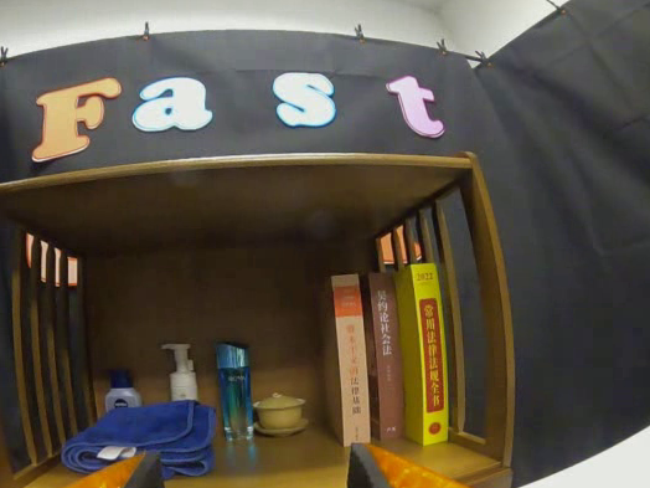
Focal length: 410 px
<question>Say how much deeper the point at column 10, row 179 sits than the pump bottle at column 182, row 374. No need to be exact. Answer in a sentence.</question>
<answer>Along the optical axis, the point at column 10, row 179 is offset behind the pump bottle at column 182, row 374 by 16 inches.</answer>
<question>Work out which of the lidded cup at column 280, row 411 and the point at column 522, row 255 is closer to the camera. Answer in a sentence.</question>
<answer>Of the point at column 522, row 255 and the lidded cup at column 280, row 411, the one nearer the lens is the lidded cup at column 280, row 411.</answer>
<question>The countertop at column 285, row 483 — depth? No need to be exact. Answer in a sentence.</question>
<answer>The distance from the camera to the countertop at column 285, row 483 comes out to 15 inches.</answer>
